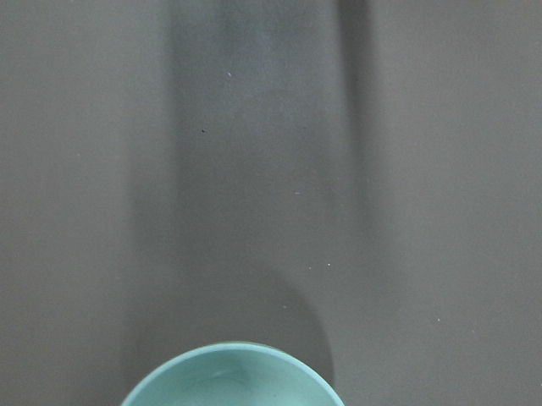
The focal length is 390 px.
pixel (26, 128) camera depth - 26.7 cm.
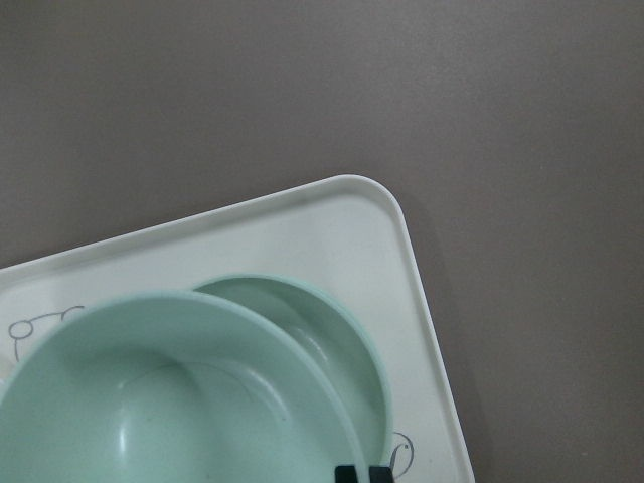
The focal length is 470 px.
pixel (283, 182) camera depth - 30.2 cm.
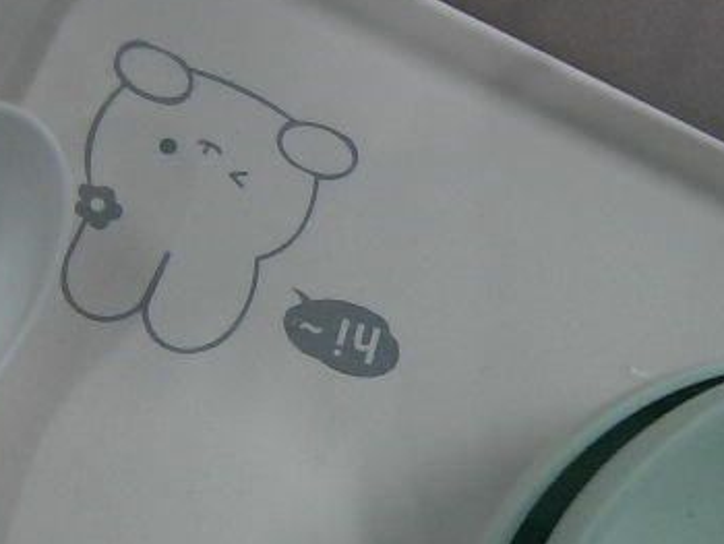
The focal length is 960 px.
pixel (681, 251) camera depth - 23.5 cm.
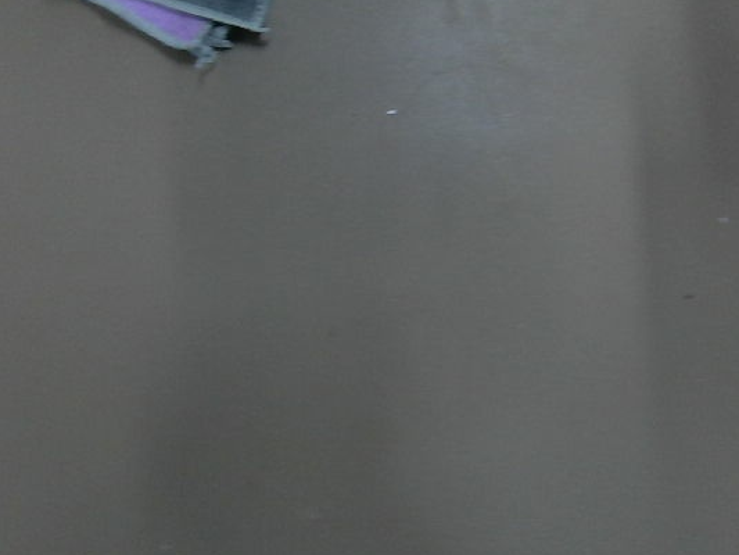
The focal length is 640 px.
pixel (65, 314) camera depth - 34.9 cm.
